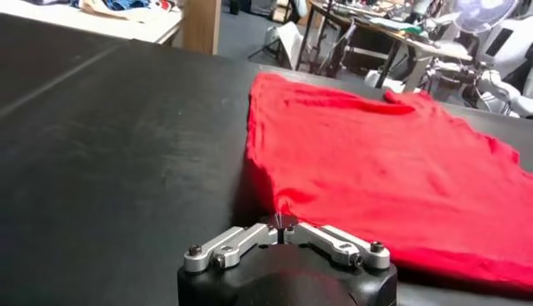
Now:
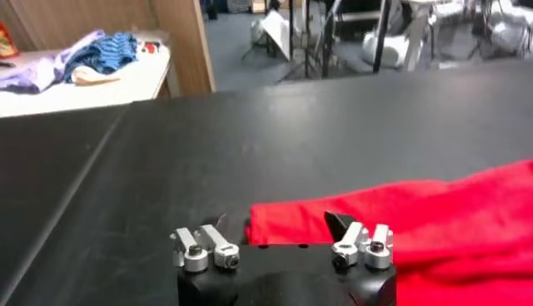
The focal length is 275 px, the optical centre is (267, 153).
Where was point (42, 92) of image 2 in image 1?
[45, 5]
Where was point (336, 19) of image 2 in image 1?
[348, 48]
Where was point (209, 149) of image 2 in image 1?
[192, 93]
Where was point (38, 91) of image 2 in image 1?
[41, 3]
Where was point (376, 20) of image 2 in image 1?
[382, 60]
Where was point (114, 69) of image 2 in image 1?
[123, 8]
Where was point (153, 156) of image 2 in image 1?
[137, 83]
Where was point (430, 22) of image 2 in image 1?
[430, 73]
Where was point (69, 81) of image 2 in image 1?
[75, 5]
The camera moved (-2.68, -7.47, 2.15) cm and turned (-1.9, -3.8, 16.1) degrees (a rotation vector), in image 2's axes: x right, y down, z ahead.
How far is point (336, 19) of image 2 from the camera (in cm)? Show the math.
In image 1: (348, 48)
Lens distortion: small
With the camera's turn undone = (348, 48) rotated by (1.9, 3.8, -16.1) degrees = (334, 14)
Shift in y = 14 - 19 = -5 px, too small to triangulate
Depth ~ 368.9 cm
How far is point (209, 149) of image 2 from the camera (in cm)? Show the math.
In image 1: (192, 93)
Lens distortion: small
With the camera's turn undone = (192, 93) rotated by (1.9, 3.8, -16.1) degrees = (196, 105)
Shift in y = 105 - 149 = -44 px
Pixels from centre = 105 - 153 = -48 px
Depth = (focal length * move down - pixels from centre * move ahead) / shift = (275 * (-7.47) - (-48) * 2.15) / (-44) = (-2054.25 - (-103.2)) / (-44) = -1951.05 / (-44) = 44.3 cm
